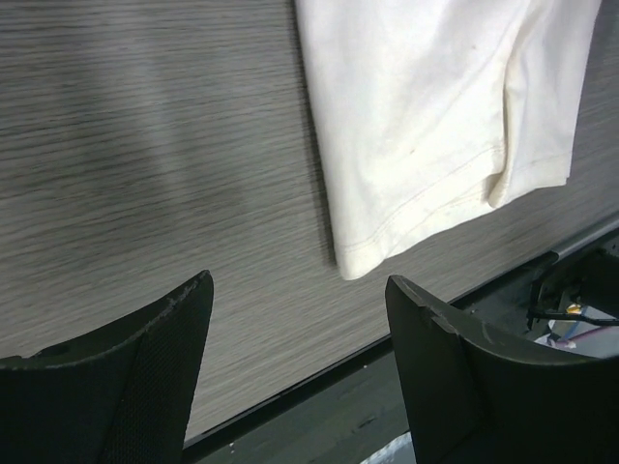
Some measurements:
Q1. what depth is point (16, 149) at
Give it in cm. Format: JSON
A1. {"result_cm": 13}

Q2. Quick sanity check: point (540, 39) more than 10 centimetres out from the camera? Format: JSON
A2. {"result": true}

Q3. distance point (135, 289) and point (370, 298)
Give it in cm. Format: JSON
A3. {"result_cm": 15}

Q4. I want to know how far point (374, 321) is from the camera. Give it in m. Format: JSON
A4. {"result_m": 0.27}

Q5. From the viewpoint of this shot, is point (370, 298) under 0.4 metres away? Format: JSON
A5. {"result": true}

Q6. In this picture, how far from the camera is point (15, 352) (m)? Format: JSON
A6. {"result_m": 0.15}

